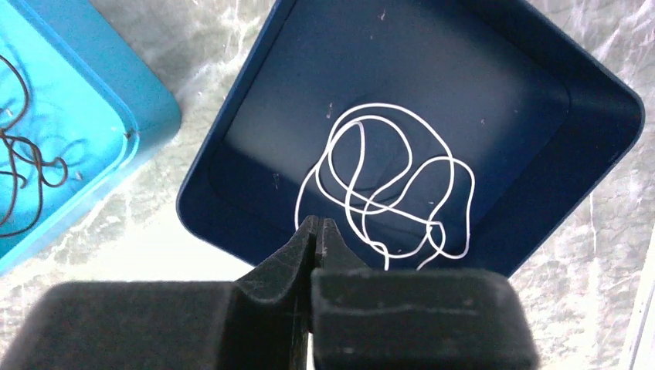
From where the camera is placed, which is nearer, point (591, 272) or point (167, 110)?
point (167, 110)

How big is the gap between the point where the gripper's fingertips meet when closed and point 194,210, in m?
0.083

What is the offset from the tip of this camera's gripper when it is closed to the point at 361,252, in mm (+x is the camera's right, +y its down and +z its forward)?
(26, 33, 102)

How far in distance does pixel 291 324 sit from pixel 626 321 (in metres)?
0.344

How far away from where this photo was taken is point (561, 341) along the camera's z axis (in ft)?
0.947

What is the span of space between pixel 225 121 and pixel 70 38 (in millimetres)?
78

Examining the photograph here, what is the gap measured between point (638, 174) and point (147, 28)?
341 mm

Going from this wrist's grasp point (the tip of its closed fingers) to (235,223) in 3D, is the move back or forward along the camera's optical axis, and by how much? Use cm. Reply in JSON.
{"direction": "forward", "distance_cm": 6.5}

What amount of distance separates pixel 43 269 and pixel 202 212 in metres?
0.166

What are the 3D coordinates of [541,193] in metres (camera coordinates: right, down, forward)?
(0.128, 0.006, 0.206)

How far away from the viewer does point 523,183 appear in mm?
226

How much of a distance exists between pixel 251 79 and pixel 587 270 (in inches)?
11.41

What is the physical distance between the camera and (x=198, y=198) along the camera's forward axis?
0.663 ft

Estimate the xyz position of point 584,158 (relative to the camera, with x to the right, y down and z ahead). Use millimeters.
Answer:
(143, -14, 189)

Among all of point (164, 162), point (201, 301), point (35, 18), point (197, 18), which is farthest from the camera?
point (164, 162)

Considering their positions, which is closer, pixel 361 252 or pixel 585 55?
pixel 585 55

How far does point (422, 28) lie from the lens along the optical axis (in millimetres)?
198

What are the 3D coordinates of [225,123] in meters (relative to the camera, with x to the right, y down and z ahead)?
(-0.062, -0.034, 0.190)

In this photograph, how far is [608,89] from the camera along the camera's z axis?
0.171m

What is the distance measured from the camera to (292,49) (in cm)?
20.2

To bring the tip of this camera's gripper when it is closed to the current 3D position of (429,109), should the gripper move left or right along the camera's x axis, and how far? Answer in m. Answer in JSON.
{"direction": "right", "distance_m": 0.067}

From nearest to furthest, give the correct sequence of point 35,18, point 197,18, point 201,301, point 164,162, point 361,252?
1. point 201,301
2. point 35,18
3. point 197,18
4. point 164,162
5. point 361,252

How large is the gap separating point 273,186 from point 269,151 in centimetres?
2.5

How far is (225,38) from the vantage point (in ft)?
0.658

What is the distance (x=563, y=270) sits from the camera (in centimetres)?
26.3

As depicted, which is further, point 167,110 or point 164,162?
point 164,162

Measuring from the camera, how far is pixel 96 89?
155mm
